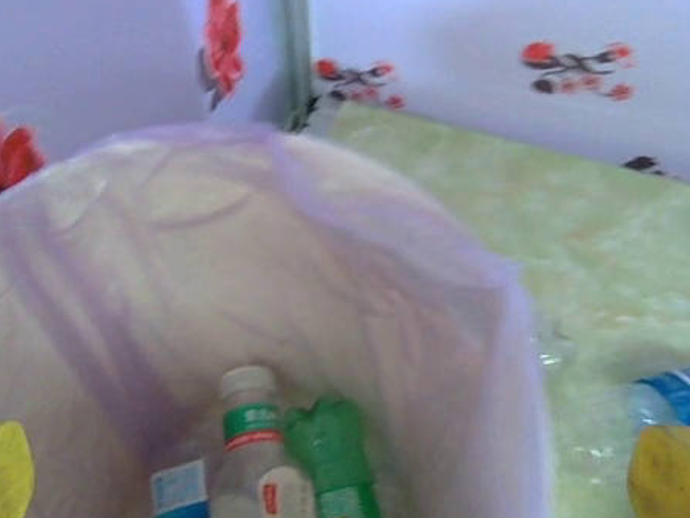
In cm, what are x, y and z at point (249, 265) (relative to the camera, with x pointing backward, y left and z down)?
(-35.4, 5.6, 0.3)

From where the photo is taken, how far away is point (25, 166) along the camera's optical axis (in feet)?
1.217

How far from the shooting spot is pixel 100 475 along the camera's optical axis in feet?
1.302

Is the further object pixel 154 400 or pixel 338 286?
pixel 154 400

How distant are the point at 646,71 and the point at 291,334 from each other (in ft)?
1.436

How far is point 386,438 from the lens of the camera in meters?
0.451

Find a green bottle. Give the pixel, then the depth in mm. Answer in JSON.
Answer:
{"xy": [345, 498], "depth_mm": 417}

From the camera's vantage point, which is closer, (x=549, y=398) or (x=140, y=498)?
(x=140, y=498)

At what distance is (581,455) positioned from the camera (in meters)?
0.494

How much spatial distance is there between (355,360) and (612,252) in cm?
32.7

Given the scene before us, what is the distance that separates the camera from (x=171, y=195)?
0.307m

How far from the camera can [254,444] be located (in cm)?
41.3

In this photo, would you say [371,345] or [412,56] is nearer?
[371,345]

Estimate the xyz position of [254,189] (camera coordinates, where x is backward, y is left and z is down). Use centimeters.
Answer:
(-31.3, 4.7, -3.6)

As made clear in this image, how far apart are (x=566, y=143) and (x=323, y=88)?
0.964ft

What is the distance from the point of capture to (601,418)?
0.510 metres

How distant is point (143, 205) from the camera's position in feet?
1.000

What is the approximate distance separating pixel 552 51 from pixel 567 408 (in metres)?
0.342

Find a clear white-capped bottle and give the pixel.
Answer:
(242, 468)
